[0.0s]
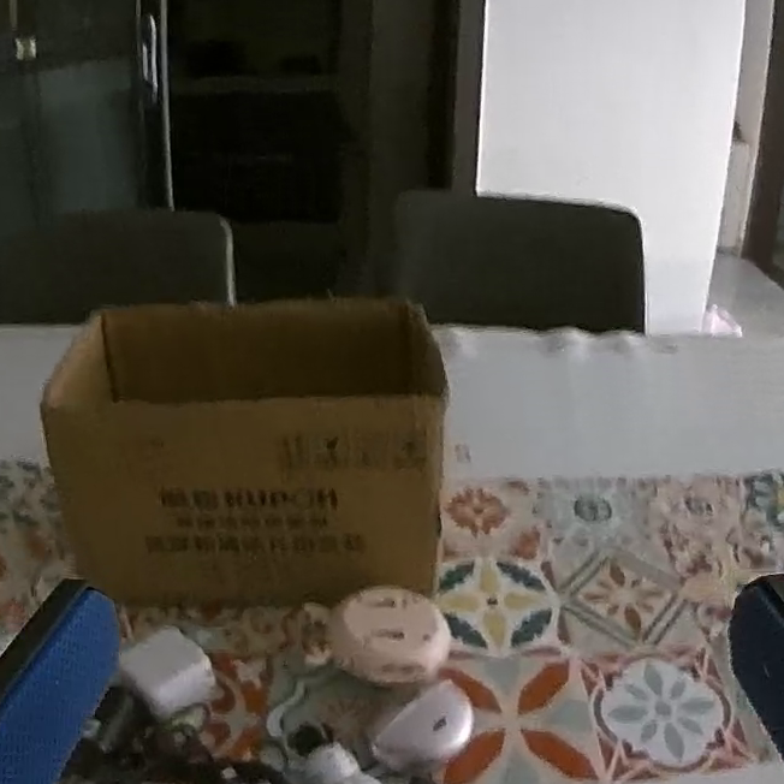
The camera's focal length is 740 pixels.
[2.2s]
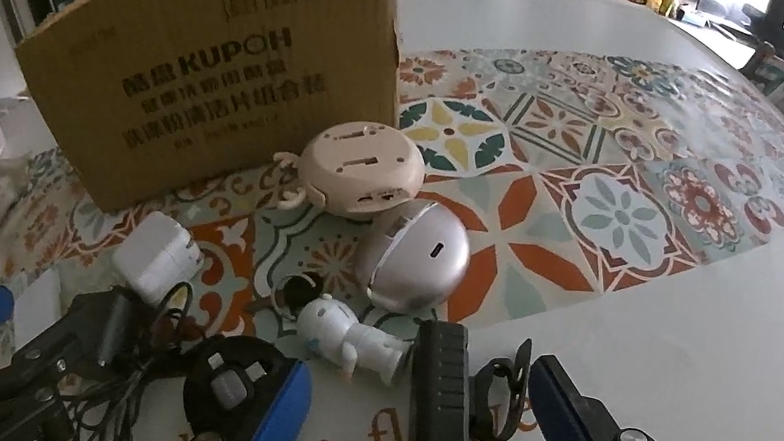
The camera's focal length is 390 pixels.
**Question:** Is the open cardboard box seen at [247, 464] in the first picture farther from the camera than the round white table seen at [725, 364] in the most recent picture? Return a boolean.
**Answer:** true

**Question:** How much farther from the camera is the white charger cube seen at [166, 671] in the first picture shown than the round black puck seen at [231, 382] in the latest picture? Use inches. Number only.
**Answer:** 9.1

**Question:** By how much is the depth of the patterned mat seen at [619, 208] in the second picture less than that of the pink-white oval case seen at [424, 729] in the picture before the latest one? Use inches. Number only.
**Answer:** 4.5

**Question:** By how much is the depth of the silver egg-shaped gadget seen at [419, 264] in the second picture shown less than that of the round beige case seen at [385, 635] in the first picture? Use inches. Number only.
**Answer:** 9.0

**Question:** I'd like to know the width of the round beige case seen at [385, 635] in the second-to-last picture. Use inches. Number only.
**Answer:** 2.8

